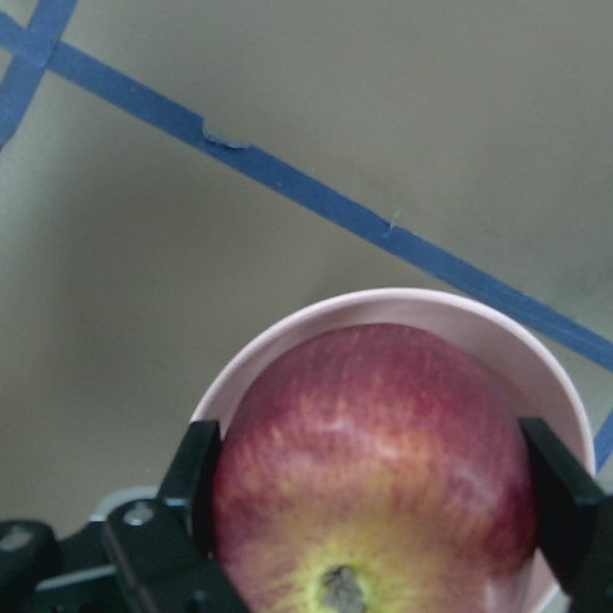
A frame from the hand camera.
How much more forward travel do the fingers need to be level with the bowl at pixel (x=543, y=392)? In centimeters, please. 6.3
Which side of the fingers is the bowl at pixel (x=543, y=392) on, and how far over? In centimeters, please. 6.9 right
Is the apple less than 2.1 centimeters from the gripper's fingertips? no
